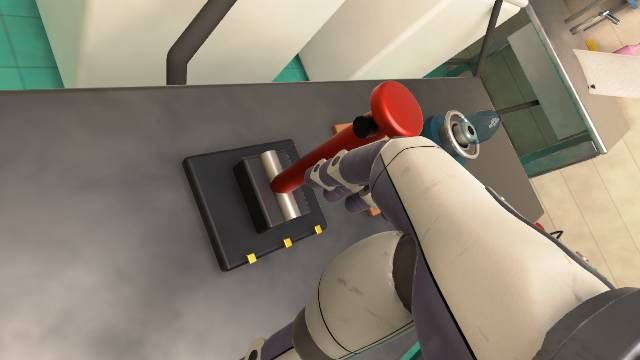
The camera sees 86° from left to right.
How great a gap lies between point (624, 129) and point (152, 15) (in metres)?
2.444

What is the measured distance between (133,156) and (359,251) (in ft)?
0.956

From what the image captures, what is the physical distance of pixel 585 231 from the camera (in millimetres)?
2474

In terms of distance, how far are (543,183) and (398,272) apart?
299.9 cm

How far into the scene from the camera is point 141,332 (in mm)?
281

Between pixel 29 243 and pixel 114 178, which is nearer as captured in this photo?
pixel 29 243

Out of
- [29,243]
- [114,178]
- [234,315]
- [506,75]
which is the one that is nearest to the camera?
[29,243]

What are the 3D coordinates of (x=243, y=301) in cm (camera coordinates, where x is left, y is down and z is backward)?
(7.5, 11.9, -34.0)

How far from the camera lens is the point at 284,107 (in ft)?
1.511

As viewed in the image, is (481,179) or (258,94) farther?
(481,179)

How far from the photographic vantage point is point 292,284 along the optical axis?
1.242 feet

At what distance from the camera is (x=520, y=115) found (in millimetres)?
2611

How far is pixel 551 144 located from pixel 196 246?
2838 mm

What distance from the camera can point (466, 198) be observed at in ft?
0.318

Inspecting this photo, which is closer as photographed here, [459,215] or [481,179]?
[459,215]

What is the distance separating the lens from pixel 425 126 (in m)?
0.656

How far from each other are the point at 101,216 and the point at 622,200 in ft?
9.710

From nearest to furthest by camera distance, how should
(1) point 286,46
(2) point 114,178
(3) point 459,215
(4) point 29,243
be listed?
(3) point 459,215, (4) point 29,243, (2) point 114,178, (1) point 286,46

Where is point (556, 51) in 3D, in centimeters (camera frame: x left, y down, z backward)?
(-108.5, -58.9, -159.2)

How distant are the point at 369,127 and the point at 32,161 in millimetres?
266

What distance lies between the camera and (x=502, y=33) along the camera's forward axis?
2580 mm

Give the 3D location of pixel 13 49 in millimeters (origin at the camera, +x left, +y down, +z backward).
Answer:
(924, -393, -1046)

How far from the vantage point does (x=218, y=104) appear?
400 millimetres
